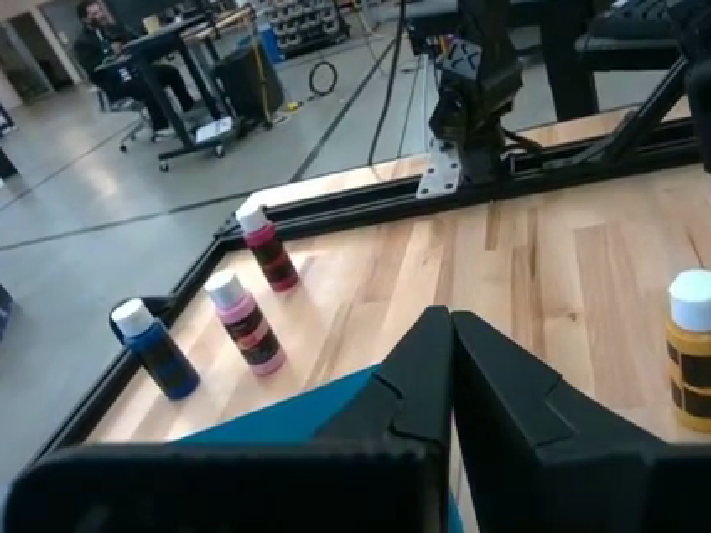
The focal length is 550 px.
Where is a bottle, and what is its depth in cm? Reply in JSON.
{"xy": [148, 339], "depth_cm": 47.1}
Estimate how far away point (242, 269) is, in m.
0.679
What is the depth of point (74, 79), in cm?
585.7
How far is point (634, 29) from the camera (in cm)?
72.4
